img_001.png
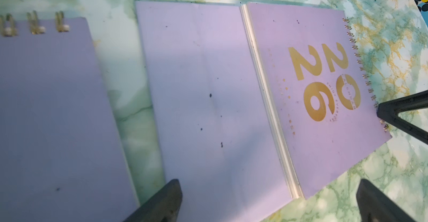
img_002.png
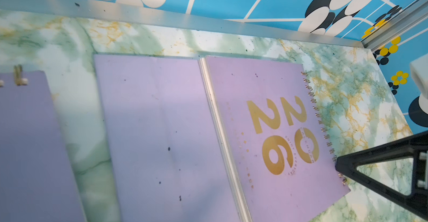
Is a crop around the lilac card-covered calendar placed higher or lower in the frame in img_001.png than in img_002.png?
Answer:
higher
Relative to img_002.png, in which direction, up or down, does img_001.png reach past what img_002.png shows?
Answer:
down
